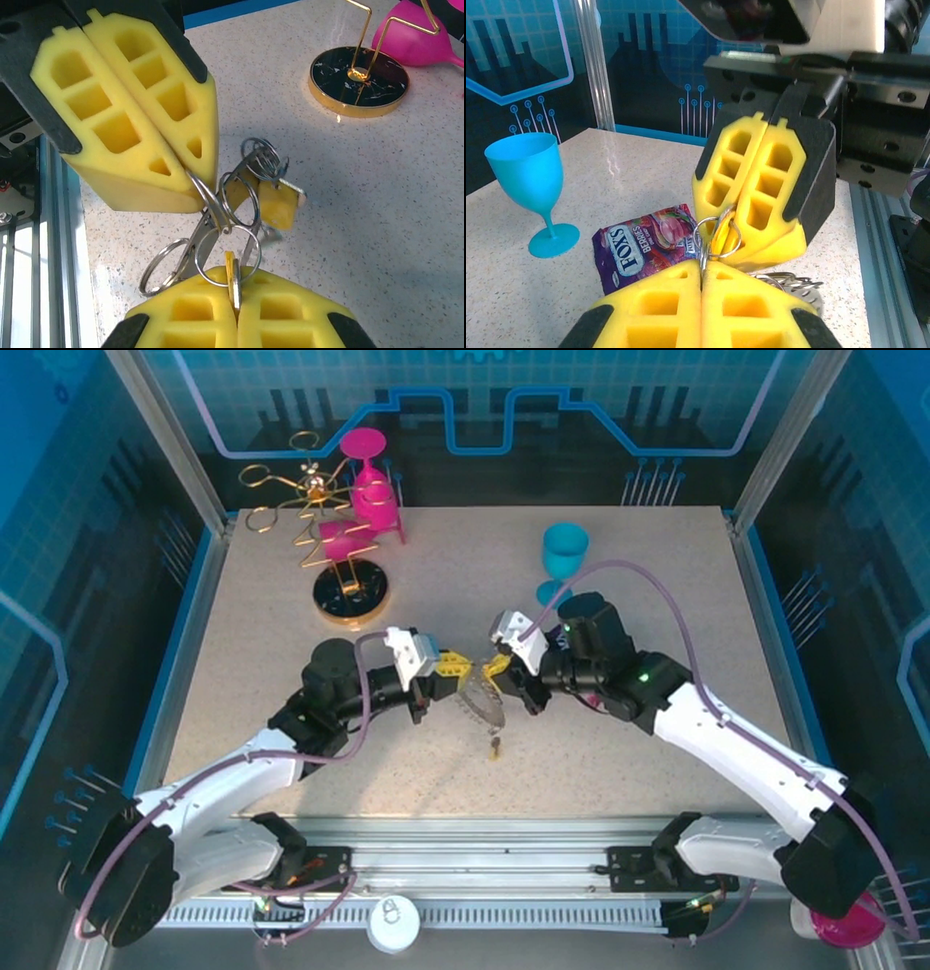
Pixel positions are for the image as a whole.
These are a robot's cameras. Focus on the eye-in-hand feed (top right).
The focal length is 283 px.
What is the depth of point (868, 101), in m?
0.114
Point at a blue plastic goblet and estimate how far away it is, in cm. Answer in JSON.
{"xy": [530, 185], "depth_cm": 34.8}
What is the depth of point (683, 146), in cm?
72.2
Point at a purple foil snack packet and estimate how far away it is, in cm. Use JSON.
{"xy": [641, 246], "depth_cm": 39.4}
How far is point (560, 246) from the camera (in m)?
0.429
